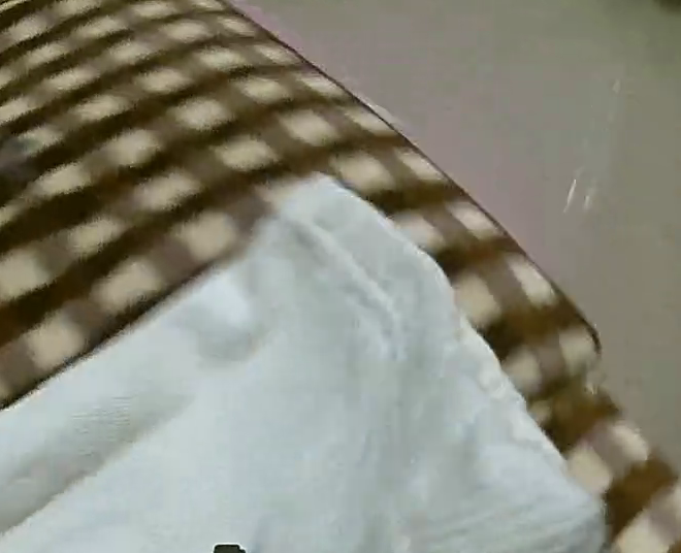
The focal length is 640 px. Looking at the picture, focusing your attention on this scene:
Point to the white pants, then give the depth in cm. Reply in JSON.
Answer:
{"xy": [76, 526], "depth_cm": 9.7}

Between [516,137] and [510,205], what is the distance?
158mm

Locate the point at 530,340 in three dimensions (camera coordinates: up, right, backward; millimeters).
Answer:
(-12, 39, -128)

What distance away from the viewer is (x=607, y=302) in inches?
32.40

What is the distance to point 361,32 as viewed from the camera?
1.152m

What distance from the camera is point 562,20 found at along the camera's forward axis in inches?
49.57

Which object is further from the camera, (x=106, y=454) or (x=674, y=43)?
(x=674, y=43)

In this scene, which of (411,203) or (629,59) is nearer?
(411,203)

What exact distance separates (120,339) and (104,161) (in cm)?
5.7

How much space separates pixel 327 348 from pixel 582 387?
0.177 ft

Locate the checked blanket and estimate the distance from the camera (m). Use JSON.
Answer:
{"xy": [159, 114], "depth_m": 0.163}

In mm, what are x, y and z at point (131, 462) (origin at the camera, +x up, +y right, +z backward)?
(-32, -36, -104)

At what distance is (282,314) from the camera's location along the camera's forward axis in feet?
0.390

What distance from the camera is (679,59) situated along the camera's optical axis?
123.4cm

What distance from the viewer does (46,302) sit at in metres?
0.127

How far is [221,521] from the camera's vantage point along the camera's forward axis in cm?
9.7

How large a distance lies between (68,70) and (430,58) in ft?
3.351

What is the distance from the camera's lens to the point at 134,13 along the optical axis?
198 millimetres

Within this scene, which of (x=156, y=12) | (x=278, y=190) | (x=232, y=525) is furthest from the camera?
(x=156, y=12)
